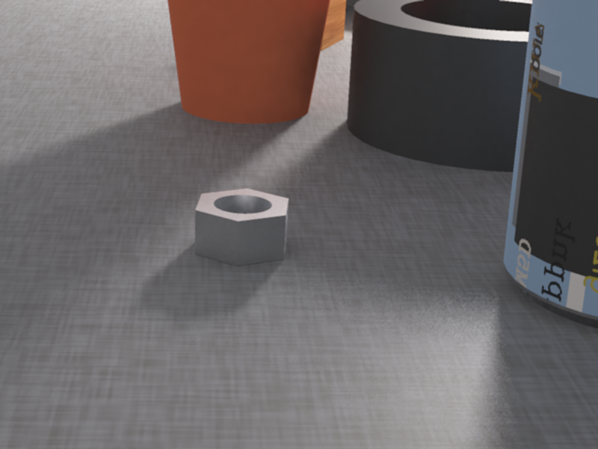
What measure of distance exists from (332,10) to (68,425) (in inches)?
16.67

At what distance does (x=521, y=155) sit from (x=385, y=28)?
138 mm

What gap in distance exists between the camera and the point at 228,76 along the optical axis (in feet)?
1.535

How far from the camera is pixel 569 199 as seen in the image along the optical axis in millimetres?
293

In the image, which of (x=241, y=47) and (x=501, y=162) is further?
(x=241, y=47)

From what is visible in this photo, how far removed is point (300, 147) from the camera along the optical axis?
447mm

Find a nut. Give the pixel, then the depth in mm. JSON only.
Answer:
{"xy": [241, 230], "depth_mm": 326}

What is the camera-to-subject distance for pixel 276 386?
26.3 centimetres

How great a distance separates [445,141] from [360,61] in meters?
0.051

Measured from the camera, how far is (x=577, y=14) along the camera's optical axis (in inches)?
11.06

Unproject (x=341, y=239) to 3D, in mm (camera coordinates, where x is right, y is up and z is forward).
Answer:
(13, -4, 355)

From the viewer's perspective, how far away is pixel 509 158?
42.7 centimetres

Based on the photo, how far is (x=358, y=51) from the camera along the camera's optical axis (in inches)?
17.94

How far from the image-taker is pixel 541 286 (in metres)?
0.305

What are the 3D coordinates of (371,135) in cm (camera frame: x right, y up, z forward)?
(2.8, 3.4, 45.3)

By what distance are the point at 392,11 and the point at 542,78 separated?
17.2 centimetres

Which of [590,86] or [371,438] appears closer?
[371,438]

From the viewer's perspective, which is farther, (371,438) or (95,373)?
(95,373)
